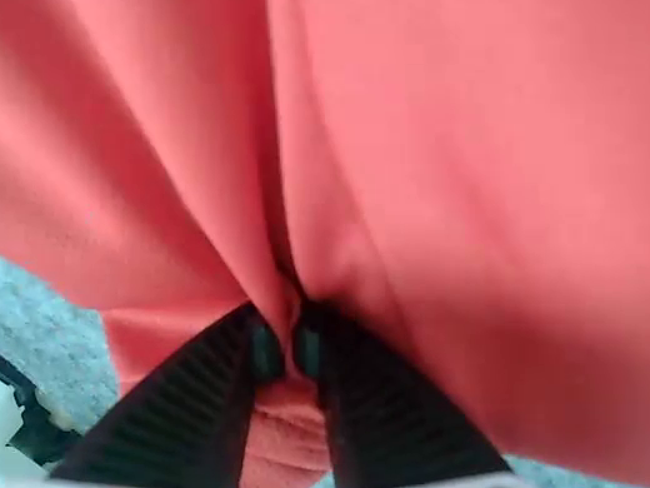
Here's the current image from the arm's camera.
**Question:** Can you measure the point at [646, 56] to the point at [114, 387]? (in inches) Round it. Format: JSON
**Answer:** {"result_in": 6}

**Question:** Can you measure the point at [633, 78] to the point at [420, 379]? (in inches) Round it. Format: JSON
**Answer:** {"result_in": 2}

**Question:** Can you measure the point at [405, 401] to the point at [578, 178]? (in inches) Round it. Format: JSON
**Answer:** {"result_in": 2}

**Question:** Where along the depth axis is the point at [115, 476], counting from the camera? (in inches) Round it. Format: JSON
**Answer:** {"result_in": 3}

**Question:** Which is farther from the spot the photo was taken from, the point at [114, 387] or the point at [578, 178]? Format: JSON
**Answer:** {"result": "point at [114, 387]"}

